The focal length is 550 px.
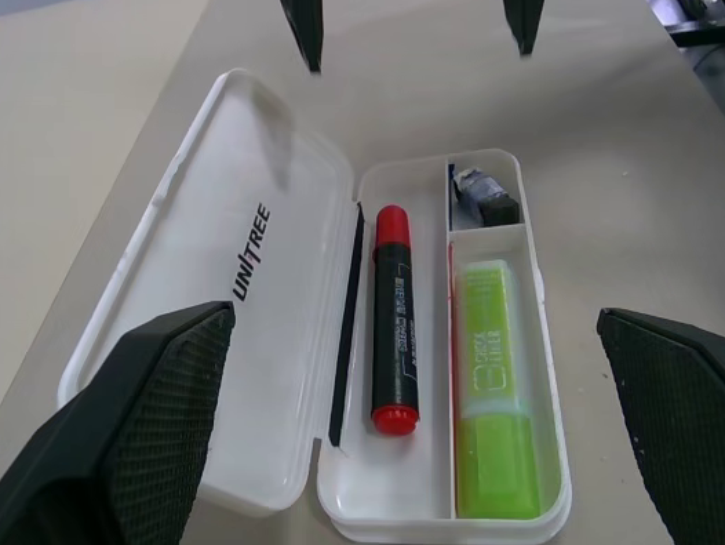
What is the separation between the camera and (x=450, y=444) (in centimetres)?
20.2

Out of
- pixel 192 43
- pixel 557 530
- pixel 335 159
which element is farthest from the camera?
pixel 192 43

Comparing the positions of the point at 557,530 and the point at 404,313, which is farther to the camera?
the point at 404,313

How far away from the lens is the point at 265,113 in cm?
27.4

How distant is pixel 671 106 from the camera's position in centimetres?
31.4

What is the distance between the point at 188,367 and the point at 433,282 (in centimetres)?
19.5

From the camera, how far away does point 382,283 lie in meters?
0.257

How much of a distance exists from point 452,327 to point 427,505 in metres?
0.078

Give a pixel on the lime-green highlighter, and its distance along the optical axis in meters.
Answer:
(496, 387), 0.214 meters

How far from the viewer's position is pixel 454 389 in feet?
0.721

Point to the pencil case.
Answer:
(270, 355)

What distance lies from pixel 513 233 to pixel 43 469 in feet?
0.773

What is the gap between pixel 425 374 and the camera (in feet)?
0.770

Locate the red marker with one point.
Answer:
(393,319)

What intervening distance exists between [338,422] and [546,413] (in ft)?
0.277

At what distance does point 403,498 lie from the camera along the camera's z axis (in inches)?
7.87

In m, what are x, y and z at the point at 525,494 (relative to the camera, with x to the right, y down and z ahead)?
(0.057, 0.078, 0.185)

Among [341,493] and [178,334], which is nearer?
[178,334]

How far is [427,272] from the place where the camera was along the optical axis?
0.887ft

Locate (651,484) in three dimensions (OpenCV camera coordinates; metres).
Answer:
(0.045, 0.033, 0.082)
